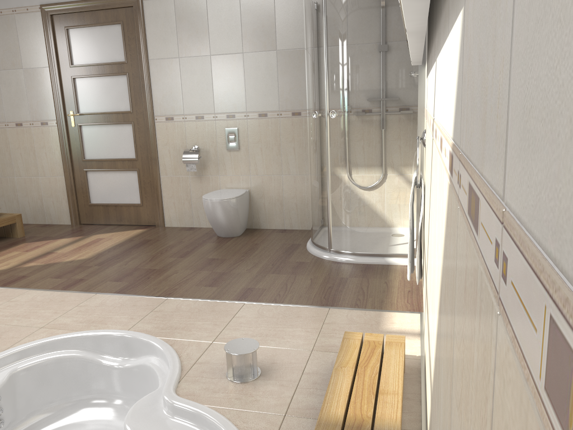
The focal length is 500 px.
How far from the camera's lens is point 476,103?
0.42 metres

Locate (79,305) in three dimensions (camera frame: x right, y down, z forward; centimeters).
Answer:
(-124, 55, 298)

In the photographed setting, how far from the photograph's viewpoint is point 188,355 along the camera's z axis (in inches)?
91.3

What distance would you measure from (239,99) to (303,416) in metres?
3.15

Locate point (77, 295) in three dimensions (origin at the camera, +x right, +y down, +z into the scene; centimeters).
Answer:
(-133, 51, 315)

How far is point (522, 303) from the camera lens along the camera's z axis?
0.75 ft

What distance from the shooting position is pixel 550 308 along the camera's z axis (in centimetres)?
18

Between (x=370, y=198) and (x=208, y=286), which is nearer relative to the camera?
(x=208, y=286)

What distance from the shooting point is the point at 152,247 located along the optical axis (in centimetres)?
417

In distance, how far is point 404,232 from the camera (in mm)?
3420

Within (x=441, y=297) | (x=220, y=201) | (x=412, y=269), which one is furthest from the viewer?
(x=220, y=201)

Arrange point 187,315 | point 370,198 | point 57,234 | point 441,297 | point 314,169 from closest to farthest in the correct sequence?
1. point 441,297
2. point 187,315
3. point 370,198
4. point 314,169
5. point 57,234

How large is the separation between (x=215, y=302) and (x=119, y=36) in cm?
294

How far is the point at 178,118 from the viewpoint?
4.58 metres

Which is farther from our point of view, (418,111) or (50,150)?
(50,150)

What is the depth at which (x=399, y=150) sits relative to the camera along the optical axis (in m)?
3.31

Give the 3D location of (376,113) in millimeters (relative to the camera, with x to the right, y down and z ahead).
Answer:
(599, -673, 3289)

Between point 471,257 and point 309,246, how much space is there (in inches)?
135

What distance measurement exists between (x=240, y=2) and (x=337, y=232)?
7.10ft

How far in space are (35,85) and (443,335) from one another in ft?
16.7

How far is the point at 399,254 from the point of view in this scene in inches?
136

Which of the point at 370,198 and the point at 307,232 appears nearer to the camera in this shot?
the point at 370,198

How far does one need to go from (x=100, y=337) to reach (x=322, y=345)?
115cm
